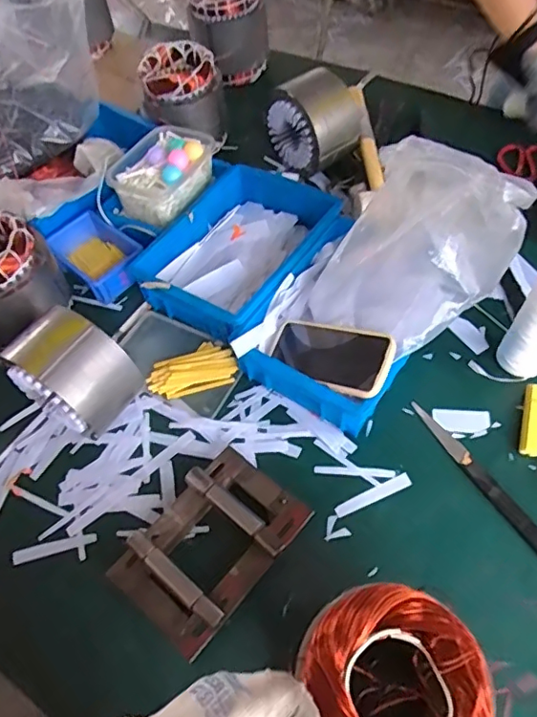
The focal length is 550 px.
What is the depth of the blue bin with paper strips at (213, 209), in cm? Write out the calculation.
Endpoints: (171, 318), (305, 184)
Physical span ≈ 28.6 cm
Apparent span = √((305 - 171)² + (318 - 184)²) = 190 px
Depth = focal length × physical span / apparent span = 550 × 28.6 / 190 = 82.8 cm
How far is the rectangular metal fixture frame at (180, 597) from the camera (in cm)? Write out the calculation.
Endpoints: (260, 470), (143, 613)
Physical span ≈ 20.6 cm
Apparent span = √((260 - 143)² + (613 - 470)²) = 185 px
Depth = focal length × physical span / apparent span = 550 × 20.6 / 185 = 61.2 cm
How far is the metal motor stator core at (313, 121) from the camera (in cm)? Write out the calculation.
Endpoints: (271, 144), (354, 100)
Physical span ≈ 16.1 cm
Apparent span = √((354 - 271)² + (144 - 100)²) = 94 px
Depth = focal length × physical span / apparent span = 550 × 16.1 / 94 = 94.2 cm
